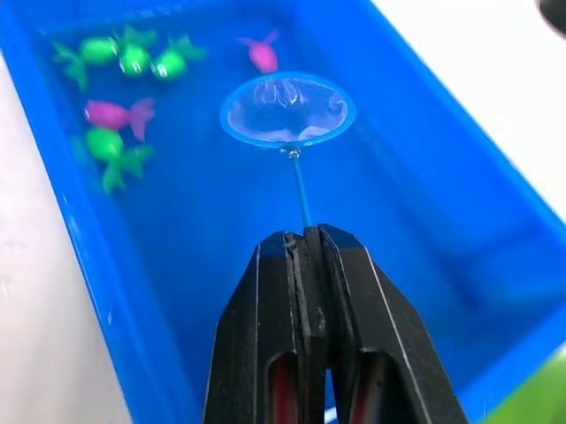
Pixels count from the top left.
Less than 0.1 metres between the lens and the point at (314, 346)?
yes
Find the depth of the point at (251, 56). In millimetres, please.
239 millimetres
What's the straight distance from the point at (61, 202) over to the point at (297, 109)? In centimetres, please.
12.4 centimetres
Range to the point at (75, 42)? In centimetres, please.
22.1 centimetres
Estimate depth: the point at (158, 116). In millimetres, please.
215 millimetres
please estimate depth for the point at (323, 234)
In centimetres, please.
8.3 centimetres
